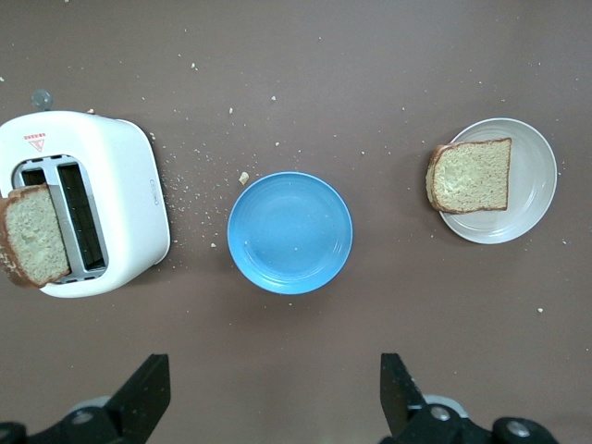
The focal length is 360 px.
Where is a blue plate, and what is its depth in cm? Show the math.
Location: (290, 231)
Edges: (228, 233), (351, 233)
Size in pixels = 351 - 228 = 123 px
True size ≈ 19.8 cm
Distance from the camera = focal length · true size / size in pixels = 360 · 19.8 / 123 = 58.0 cm
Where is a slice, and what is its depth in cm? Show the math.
Location: (467, 176)
Edges: (467, 141), (472, 211)
Size in pixels = √((472 - 467)² + (211 - 141)²) = 70 px
True size ≈ 10.6 cm
Distance from the camera = focal length · true size / size in pixels = 360 · 10.6 / 70 = 54.5 cm
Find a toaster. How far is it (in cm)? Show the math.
Location: (95, 164)
Edges: (62, 111), (104, 291)
Size in pixels = √((104 - 62)² + (291 - 111)²) = 185 px
True size ≈ 21.4 cm
Distance from the camera = focal length · true size / size in pixels = 360 · 21.4 / 185 = 41.6 cm
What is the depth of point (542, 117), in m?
0.57
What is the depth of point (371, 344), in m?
0.63
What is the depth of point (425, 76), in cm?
55.3
